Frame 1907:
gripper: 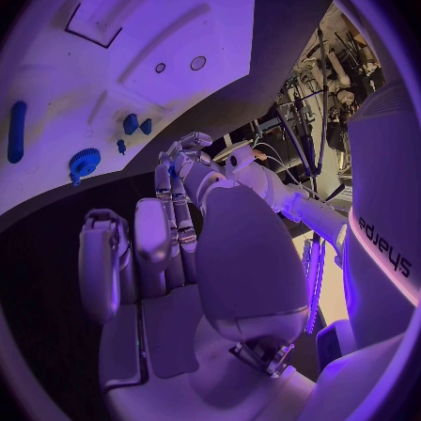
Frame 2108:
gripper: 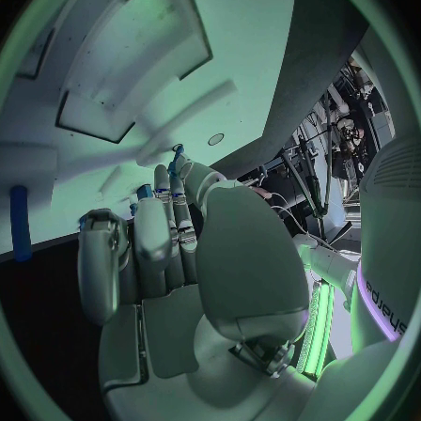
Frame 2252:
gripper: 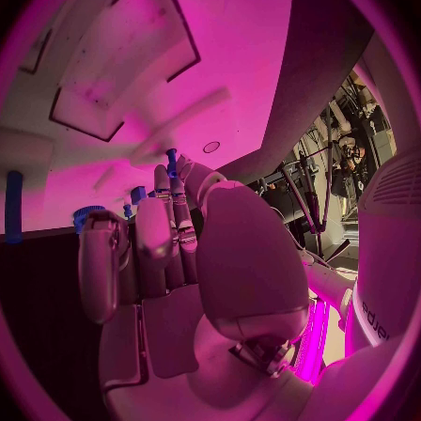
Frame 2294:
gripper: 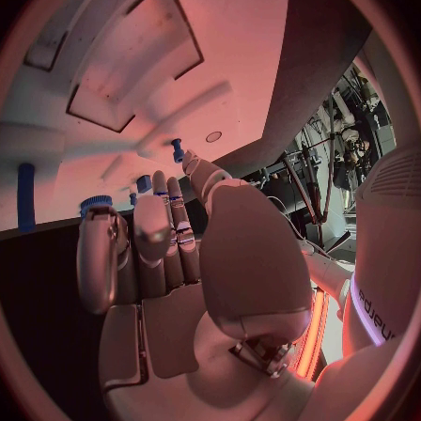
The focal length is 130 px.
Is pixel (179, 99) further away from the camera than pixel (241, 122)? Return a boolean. false
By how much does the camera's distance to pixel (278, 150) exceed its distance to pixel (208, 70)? Roughly 306 millimetres.
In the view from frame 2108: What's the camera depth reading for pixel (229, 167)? Its depth is about 364 millimetres.
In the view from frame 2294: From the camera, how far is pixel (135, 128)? About 93 millimetres from the camera.
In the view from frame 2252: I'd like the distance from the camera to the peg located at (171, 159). Close to 121 millimetres.
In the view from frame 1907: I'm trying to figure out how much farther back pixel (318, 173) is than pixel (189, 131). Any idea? Pixel (318, 173) is farther by 173 millimetres.
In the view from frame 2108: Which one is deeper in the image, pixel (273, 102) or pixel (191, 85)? Pixel (273, 102) is further.
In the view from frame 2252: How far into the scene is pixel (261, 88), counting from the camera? It's 90 millimetres away.
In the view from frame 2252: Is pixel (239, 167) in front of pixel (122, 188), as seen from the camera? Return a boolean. false
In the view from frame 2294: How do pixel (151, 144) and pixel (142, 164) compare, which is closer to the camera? Closer: pixel (151, 144)
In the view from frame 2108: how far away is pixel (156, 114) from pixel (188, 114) Around 27 millimetres.
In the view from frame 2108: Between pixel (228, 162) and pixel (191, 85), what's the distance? My estimate is 250 millimetres.
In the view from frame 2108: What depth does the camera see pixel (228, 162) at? The depth is 311 millimetres.
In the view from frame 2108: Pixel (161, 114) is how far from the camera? 82 millimetres.
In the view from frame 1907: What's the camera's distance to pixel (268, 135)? Looks like 1487 millimetres.
